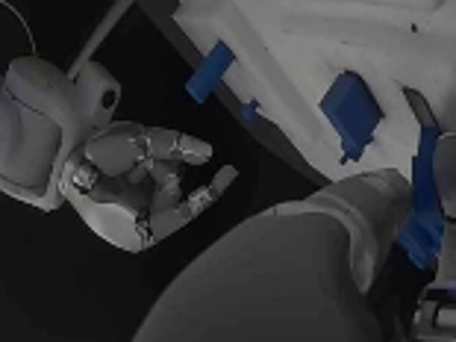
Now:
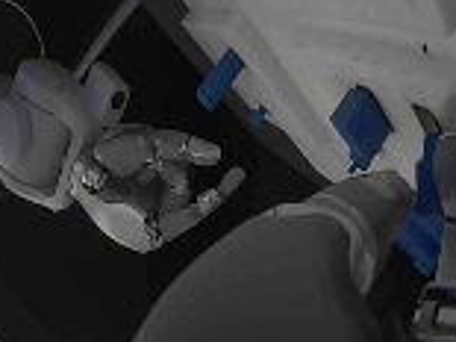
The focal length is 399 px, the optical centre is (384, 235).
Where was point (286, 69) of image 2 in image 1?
[277, 59]
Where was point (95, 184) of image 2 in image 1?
[86, 183]
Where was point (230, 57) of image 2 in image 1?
[221, 49]
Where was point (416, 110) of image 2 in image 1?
[406, 94]
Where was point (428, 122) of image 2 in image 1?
[421, 113]
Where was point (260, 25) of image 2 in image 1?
[249, 14]
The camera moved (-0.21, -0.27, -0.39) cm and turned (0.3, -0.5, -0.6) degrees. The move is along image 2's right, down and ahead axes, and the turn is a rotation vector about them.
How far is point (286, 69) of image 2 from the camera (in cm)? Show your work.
In image 1: (277, 59)
Lens distortion: too large to triangulate
Depth: about 22.2 cm
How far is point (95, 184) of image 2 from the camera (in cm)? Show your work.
In image 1: (86, 183)
Lens distortion: too large to triangulate
Depth: about 31.4 cm
